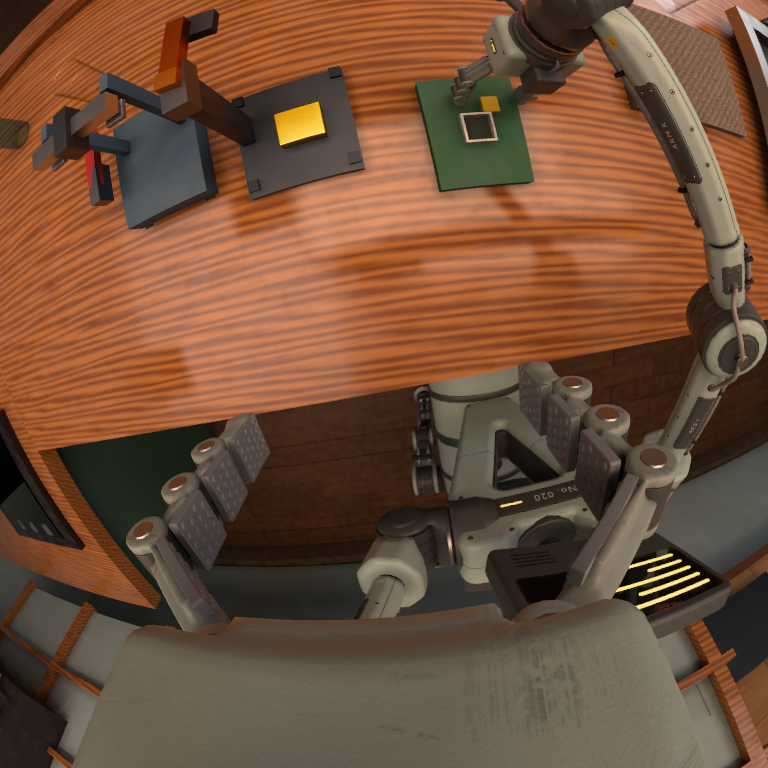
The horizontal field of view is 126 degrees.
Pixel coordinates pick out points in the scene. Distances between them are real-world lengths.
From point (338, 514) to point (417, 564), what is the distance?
61.99 inches

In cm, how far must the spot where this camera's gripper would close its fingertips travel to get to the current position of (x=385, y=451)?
158.9

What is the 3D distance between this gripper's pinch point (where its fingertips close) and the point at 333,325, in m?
0.362

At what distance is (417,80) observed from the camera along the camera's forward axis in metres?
0.347

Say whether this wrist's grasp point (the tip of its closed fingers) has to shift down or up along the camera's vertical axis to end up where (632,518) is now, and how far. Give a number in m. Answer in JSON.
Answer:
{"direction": "down", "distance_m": 0.018}

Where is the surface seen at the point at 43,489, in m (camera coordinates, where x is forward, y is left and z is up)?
(0.672, 1.042, -0.323)

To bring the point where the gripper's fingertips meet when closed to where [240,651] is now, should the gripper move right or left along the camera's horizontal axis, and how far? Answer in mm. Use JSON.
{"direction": "left", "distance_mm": 21}

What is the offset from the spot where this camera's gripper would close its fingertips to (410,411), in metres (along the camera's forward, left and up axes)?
(1.465, -0.122, -0.115)

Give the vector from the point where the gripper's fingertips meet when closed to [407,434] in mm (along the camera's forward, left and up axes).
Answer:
(1515, -112, -230)

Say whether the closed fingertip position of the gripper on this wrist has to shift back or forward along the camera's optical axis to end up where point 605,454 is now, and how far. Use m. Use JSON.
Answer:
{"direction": "back", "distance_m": 0.072}

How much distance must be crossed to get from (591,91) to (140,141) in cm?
67.6

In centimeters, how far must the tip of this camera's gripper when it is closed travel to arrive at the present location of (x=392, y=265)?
35.2

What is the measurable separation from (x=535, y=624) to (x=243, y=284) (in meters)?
0.517

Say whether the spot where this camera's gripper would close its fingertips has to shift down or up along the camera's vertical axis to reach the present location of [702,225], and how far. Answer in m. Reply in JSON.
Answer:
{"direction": "up", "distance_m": 0.149}

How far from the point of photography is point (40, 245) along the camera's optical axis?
417mm

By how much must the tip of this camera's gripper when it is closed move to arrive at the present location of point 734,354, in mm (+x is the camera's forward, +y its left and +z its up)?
(68, -341, 41)

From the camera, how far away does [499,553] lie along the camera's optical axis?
1.187 feet

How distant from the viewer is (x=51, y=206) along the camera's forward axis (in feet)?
1.277

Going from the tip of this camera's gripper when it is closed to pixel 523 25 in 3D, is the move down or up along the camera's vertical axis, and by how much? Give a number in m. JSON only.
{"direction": "up", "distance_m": 0.301}

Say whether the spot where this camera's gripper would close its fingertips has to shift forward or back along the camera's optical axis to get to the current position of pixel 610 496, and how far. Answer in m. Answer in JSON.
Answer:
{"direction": "back", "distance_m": 0.071}
